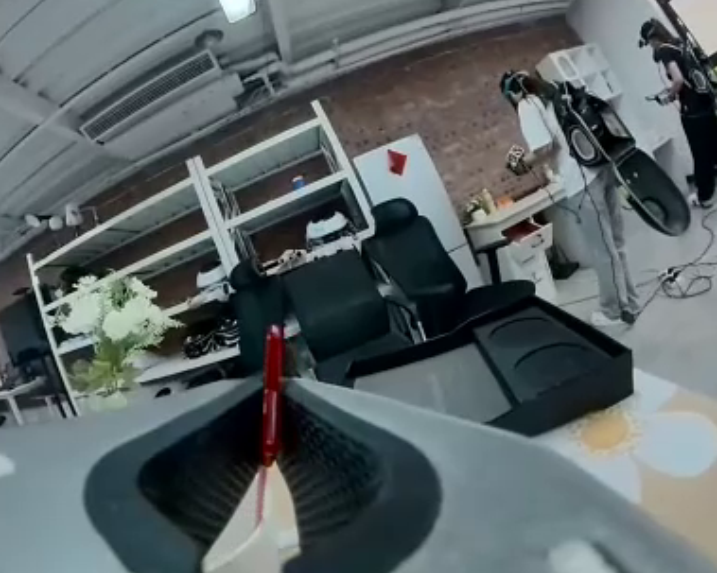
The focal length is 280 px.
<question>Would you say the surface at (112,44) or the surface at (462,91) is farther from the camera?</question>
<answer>the surface at (462,91)</answer>
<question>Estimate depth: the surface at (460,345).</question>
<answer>about 43 centimeters</answer>
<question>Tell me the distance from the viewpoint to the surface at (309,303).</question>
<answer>about 152 centimeters</answer>
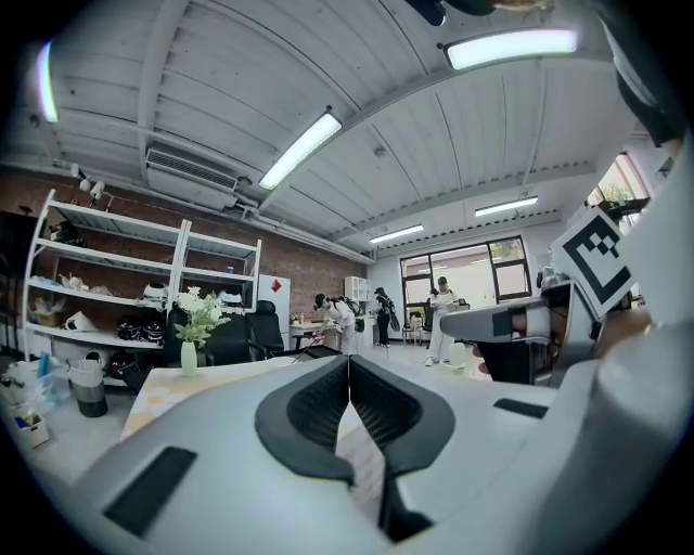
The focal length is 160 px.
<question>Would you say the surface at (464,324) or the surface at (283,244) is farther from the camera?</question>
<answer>the surface at (283,244)</answer>
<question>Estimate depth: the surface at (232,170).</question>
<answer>about 173 centimeters</answer>
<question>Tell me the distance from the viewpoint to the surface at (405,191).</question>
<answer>about 241 centimeters</answer>
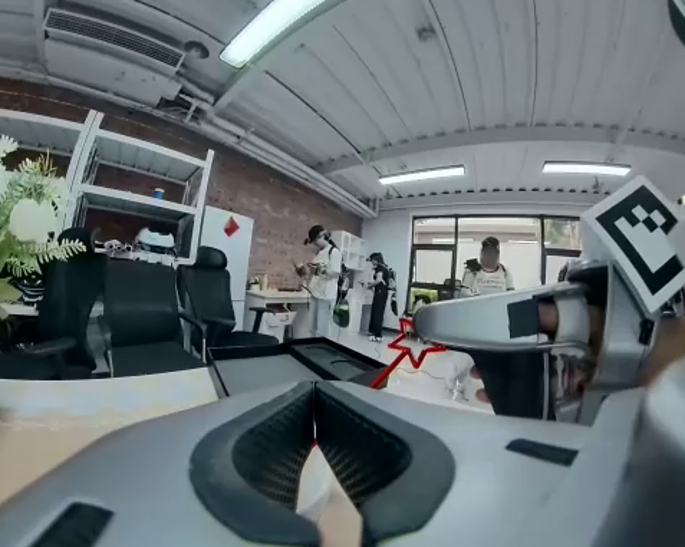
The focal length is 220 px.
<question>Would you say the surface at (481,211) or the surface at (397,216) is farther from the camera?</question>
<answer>the surface at (397,216)</answer>
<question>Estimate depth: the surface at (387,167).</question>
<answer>about 329 centimeters</answer>
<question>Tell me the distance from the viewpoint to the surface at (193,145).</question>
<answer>about 184 centimeters</answer>
